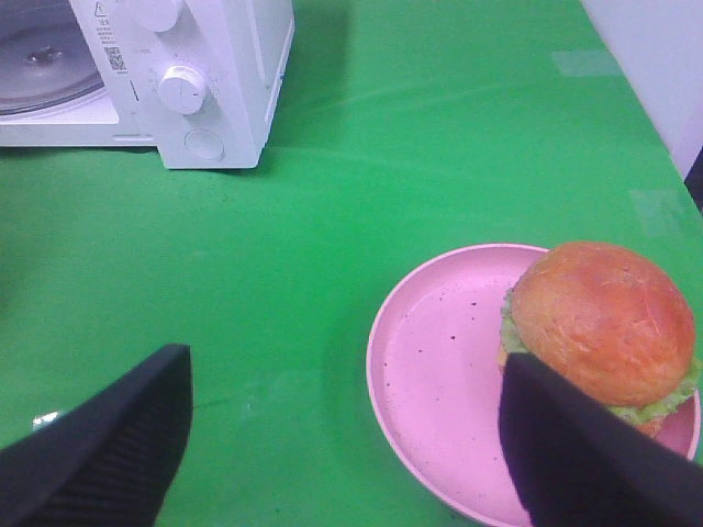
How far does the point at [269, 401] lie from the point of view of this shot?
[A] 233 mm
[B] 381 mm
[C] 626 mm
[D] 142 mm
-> B
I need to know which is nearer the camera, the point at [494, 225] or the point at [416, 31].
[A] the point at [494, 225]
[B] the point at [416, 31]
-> A
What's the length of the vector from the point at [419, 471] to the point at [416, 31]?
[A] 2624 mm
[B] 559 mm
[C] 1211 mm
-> B
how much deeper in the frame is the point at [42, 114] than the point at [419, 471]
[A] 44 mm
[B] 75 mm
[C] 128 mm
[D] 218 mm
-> D
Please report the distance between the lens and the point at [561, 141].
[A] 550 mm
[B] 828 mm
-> A
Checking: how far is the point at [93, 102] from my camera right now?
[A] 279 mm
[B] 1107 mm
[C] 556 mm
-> C
